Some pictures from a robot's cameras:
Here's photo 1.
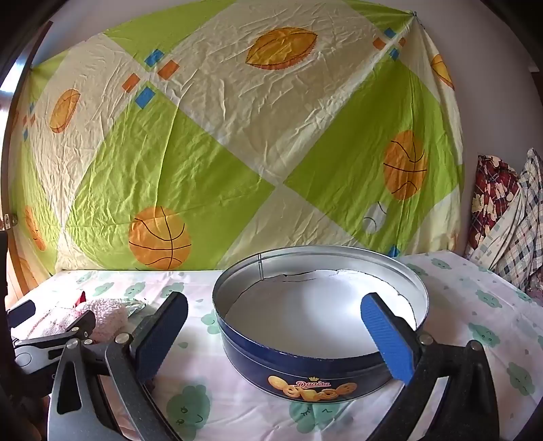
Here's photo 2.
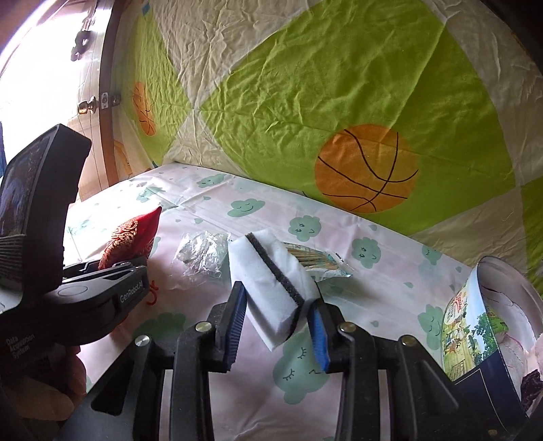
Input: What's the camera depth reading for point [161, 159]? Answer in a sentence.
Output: The camera is 0.498 m from point [161, 159].
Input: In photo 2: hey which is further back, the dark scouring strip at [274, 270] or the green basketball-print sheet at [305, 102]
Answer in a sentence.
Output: I think the green basketball-print sheet.
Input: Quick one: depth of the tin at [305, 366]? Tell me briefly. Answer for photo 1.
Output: Estimated at 0.130 m.
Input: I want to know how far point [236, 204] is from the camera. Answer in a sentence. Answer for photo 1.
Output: It's about 0.380 m away.
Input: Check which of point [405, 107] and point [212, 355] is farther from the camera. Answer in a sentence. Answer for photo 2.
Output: That's point [405, 107].
